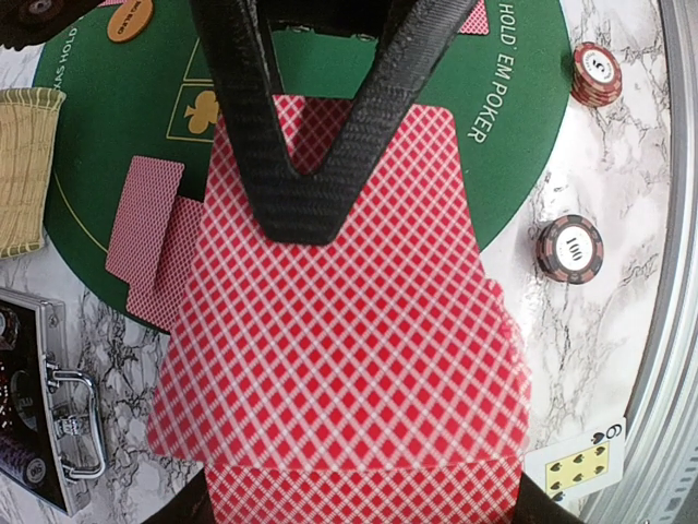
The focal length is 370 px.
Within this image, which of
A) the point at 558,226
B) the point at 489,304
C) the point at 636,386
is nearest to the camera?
the point at 489,304

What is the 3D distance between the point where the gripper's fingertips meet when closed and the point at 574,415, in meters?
0.202

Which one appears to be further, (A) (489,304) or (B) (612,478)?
(B) (612,478)

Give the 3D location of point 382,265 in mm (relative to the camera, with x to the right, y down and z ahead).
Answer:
(5, -1, 68)

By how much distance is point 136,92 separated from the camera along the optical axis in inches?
9.04

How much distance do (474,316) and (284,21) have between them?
0.091 metres

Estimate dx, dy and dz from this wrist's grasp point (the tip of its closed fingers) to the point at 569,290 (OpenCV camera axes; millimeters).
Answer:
(139, -39, 120)

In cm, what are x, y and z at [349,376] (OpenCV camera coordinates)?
(-0.1, 1.7, 5.7)

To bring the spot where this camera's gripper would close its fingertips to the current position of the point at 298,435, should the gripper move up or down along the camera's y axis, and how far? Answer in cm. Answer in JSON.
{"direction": "up", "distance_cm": 2.8}

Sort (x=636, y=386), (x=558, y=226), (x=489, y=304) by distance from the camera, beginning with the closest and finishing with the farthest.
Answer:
1. (x=489, y=304)
2. (x=558, y=226)
3. (x=636, y=386)

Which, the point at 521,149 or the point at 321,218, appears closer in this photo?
the point at 321,218

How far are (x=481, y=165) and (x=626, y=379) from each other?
0.617 ft

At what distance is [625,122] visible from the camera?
204mm

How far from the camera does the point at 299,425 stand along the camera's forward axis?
5.3cm

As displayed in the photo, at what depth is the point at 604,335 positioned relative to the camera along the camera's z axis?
212 mm

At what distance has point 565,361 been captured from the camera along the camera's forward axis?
0.704 feet

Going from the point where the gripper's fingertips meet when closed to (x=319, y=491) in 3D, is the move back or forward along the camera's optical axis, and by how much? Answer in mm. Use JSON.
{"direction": "back", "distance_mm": 35}

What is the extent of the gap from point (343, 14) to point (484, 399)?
0.098 m

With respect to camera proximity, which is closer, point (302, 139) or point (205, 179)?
point (302, 139)

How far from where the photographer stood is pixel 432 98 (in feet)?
0.699

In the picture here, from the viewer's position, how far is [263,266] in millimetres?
69

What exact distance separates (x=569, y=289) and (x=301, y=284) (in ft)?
0.688

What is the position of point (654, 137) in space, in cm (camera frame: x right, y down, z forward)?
(22.7, -10.0, 20.2)

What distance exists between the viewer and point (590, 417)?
214 mm

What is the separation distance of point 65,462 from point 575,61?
50.4 cm

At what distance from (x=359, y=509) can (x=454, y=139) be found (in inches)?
3.29

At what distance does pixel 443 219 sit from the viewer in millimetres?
74
